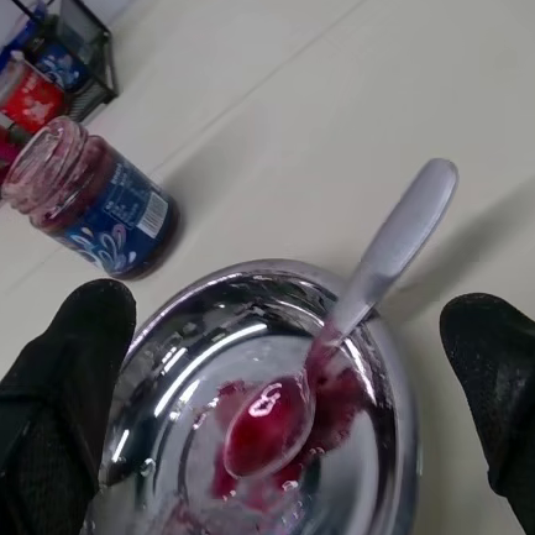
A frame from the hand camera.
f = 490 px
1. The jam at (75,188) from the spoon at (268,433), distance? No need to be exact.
153mm.
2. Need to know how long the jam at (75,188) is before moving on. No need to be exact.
91mm.
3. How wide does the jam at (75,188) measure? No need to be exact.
55mm.
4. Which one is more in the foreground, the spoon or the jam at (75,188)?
The spoon.
